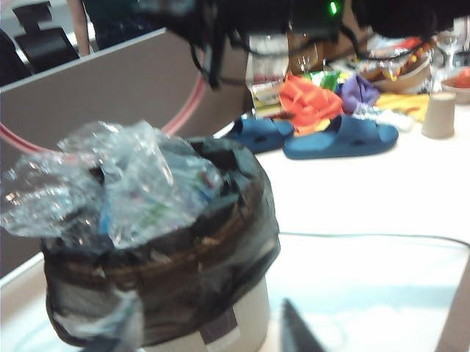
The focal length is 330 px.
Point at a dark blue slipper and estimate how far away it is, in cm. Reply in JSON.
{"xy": [349, 136], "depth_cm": 79.9}
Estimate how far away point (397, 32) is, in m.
0.29
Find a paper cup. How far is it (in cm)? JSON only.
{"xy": [438, 125], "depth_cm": 78.8}
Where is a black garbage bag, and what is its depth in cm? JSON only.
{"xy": [188, 274], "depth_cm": 28.6}
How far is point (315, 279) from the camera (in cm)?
54.5
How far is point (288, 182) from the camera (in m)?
0.78
